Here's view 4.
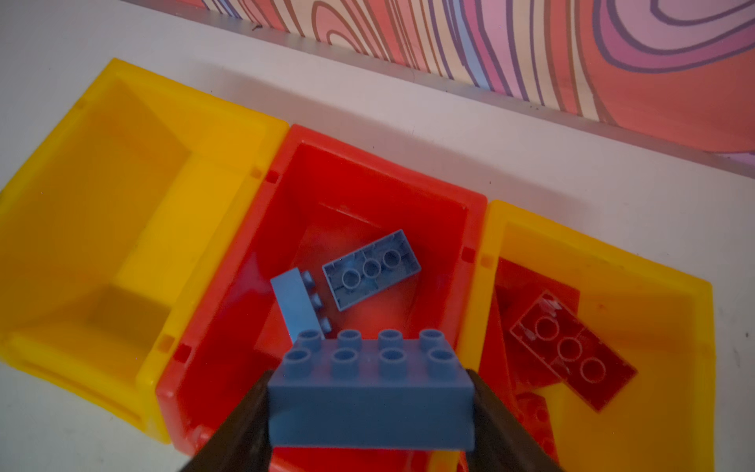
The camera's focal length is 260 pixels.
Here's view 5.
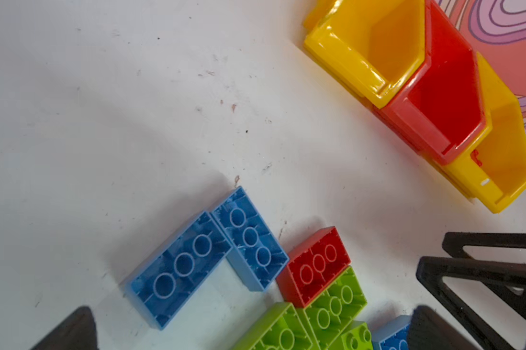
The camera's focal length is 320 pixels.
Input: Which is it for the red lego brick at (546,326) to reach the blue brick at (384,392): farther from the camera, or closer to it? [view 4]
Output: Closer
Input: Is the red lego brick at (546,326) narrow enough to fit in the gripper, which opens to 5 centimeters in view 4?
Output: Yep
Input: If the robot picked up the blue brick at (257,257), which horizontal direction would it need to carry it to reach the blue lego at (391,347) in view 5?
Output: Right
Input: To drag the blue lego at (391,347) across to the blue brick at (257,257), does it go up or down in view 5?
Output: Up
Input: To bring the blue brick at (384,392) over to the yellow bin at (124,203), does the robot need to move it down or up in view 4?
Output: Up
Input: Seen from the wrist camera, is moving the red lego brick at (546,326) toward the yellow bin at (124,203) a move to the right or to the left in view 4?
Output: Left
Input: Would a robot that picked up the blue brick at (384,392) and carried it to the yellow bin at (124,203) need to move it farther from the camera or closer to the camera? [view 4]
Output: Farther
